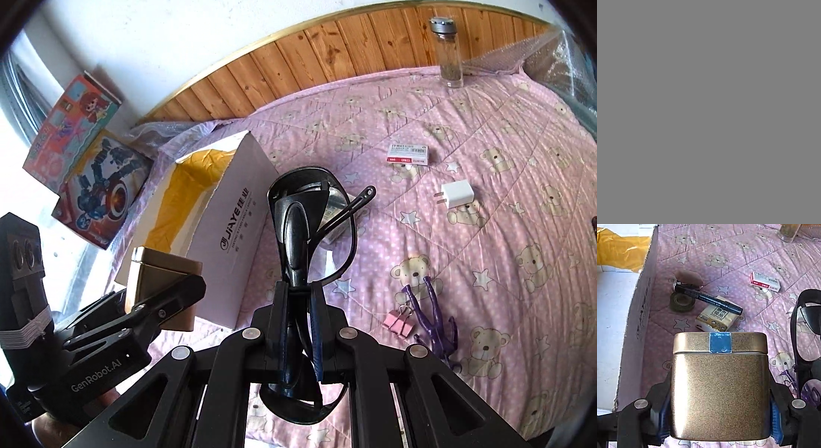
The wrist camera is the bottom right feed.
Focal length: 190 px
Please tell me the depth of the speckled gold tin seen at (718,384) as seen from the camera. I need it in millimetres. It's about 83 millimetres away.
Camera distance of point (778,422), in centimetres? That's 7.2 centimetres.
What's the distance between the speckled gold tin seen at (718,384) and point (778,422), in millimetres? Close to 32 millimetres.
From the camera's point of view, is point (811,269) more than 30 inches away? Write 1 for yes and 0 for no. 0
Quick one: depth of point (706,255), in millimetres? It's 449 millimetres away.
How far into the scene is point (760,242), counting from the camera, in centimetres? 54.2 centimetres.
